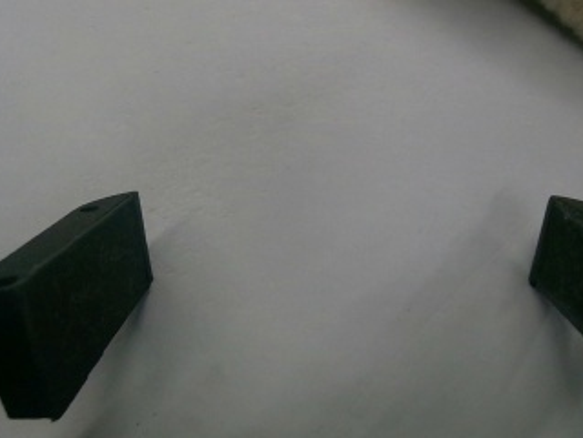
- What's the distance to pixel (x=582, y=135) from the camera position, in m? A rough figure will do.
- Roughly 0.11 m from the viewpoint.
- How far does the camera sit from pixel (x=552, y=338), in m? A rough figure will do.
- Roughly 0.09 m from the viewpoint.
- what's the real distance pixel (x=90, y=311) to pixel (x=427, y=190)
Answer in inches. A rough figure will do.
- Roughly 3 in.
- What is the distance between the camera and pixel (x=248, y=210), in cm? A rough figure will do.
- Around 11 cm.
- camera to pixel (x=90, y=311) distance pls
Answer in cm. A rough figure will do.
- 7 cm from the camera.
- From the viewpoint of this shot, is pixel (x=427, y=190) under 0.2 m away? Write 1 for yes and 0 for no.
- 1
